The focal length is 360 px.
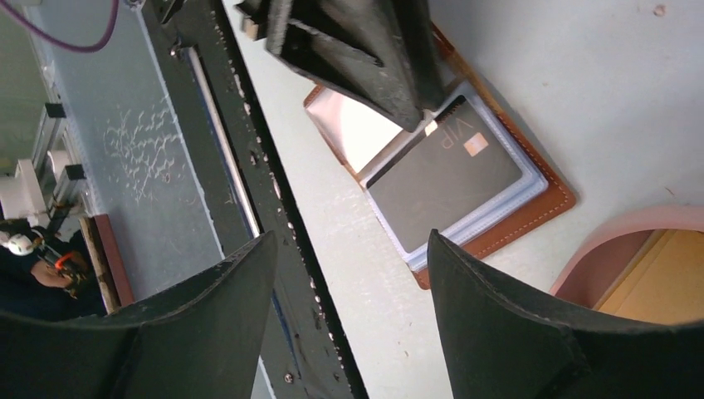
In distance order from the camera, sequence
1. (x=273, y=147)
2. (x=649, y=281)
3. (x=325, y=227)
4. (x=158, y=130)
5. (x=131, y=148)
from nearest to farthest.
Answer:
(x=649, y=281) → (x=325, y=227) → (x=273, y=147) → (x=158, y=130) → (x=131, y=148)

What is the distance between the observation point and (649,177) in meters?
0.154

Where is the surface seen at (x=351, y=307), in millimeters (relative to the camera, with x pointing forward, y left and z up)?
(284, 3, -86)

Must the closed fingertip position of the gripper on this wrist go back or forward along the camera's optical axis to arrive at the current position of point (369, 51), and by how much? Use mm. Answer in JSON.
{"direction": "forward", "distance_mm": 22}

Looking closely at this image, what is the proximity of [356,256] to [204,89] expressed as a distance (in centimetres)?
22.9

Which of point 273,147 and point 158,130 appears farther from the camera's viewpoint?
point 158,130

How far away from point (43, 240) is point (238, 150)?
2.272ft

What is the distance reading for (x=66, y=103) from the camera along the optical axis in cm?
64.0

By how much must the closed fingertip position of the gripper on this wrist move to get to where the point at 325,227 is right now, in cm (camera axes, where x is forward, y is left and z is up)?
(13.7, 2.2, -0.5)

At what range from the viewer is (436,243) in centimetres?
13.3

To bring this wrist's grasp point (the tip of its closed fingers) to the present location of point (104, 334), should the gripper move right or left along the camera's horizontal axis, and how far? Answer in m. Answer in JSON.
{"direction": "left", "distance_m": 0.031}

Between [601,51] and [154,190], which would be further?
[154,190]

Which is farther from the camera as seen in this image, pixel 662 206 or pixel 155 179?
pixel 155 179

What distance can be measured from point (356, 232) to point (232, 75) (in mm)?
187

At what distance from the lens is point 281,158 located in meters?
0.305

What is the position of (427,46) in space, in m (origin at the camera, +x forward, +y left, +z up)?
(0.185, -0.037, 0.079)

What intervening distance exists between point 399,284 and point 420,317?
25 millimetres

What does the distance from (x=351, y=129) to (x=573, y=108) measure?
0.125 metres

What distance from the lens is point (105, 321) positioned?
0.063 metres

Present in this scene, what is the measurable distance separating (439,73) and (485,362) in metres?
0.154

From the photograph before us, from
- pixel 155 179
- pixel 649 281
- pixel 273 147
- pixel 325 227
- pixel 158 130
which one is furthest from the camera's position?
pixel 155 179

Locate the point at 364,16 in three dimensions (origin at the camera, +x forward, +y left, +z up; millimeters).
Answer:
(160, -4, 82)

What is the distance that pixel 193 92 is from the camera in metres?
0.363

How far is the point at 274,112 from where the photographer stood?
11.84 inches

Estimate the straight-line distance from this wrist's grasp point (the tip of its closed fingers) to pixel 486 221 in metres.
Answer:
0.085

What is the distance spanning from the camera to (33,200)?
2.609 feet

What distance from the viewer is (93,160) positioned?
1.973ft
